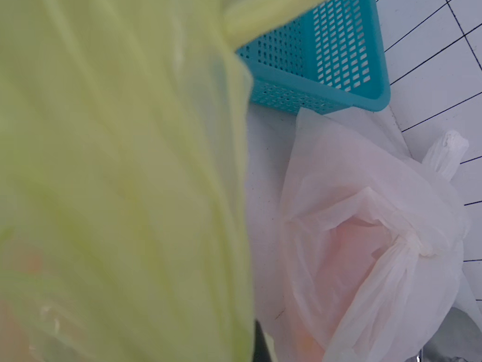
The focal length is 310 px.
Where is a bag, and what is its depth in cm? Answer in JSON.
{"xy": [372, 213], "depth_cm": 31.9}
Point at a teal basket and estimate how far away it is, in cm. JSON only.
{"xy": [316, 62], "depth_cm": 46.9}
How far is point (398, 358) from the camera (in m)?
0.276
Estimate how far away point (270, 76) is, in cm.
30.7
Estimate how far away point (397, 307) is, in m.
0.284
